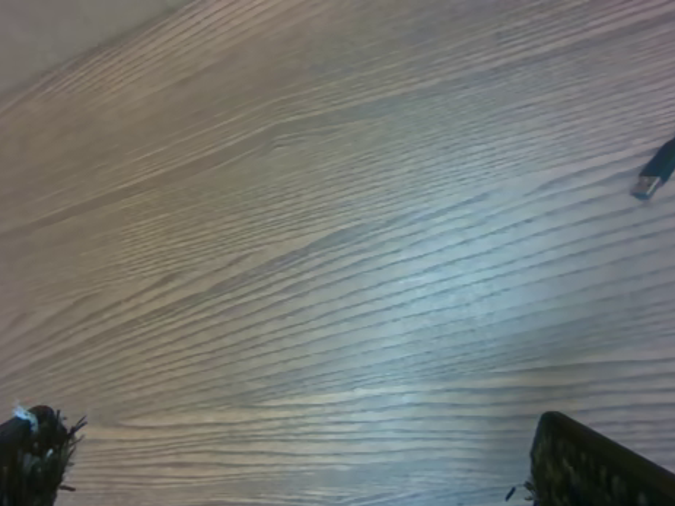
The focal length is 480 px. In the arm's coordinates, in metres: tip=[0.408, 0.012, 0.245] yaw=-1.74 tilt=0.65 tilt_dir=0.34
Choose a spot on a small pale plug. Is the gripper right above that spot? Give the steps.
Small pale plug: pixel (648, 181)
Where the gripper would land: (431, 353)
Error right in the picture ≈ 0.136 m
Error up in the picture ≈ 0.109 m
Picture right, in the arm's axes = (cos(yaw), sin(yaw)) = (cos(-1.74), sin(-1.74)) = (-0.168, -0.986)
Picture up, in the arm's axes = (-sin(yaw), cos(yaw)) = (0.986, -0.168)
Move = error right * picture right + error up * picture up = 0.136 * (-0.168, -0.986) + 0.109 * (0.986, -0.168) = (0.085, -0.152) m
Goal = tip + move = (0.408, 0.012) + (0.085, -0.152) = (0.493, -0.140) m
Distance to move = sqrt(0.085^2 + (-0.152)^2) = 0.174 m
Lined up (within 0.02 m)? 0.174 >= 0.02, so no
